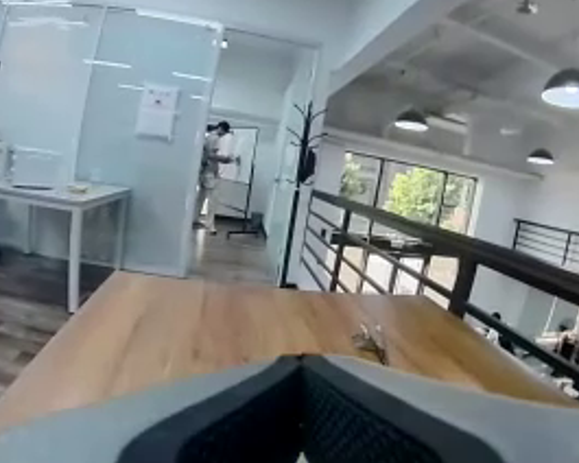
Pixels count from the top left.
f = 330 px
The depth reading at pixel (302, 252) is 3.60 m.
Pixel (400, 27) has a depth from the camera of 1.80 m.
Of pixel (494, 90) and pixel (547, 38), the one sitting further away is pixel (494, 90).
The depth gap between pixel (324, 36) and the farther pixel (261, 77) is 2.03 m.
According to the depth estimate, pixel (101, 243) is 2.96 m from the camera.
